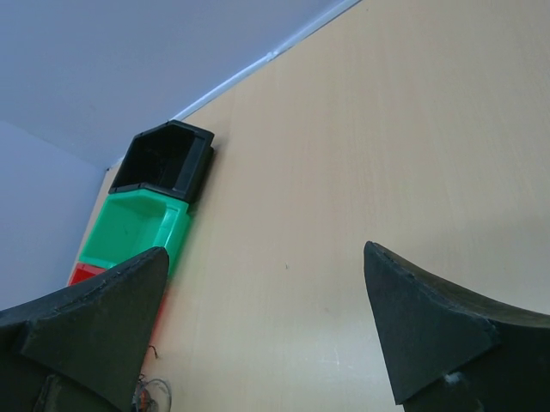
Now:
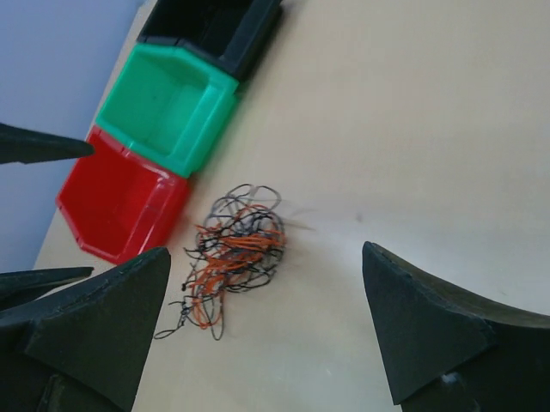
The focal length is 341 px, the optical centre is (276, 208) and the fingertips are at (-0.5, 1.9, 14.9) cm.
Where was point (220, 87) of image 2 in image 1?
[175, 209]
